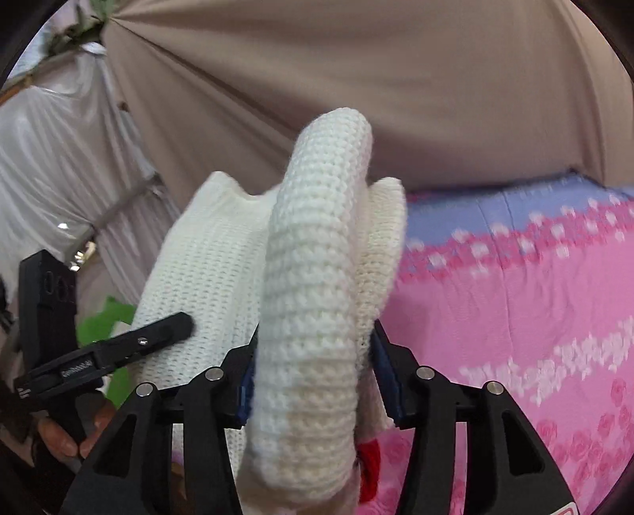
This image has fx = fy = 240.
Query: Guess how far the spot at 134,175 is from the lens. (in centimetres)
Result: 62.4 cm
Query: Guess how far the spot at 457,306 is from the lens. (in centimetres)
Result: 34.5 cm
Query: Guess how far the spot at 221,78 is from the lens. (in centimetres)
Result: 45.6 cm
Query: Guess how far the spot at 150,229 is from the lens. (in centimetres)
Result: 68.7 cm
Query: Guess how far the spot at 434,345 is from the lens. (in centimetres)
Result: 31.9 cm
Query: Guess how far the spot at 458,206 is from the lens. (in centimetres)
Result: 52.5 cm
